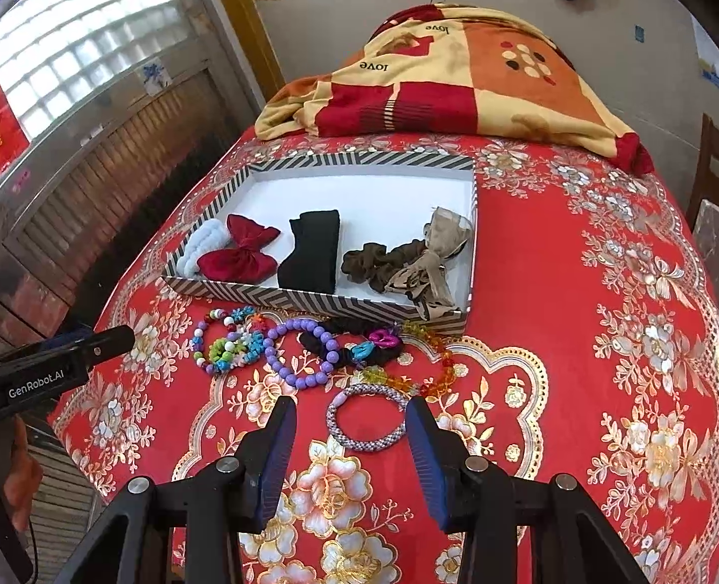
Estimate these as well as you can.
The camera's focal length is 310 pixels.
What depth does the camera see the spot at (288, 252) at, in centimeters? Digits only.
33.4
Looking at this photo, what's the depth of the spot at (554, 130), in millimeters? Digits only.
371
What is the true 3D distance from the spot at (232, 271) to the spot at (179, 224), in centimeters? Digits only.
24.6
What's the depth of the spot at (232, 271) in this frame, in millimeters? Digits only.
298
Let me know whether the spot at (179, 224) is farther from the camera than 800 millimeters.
no
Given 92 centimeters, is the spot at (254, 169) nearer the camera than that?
yes
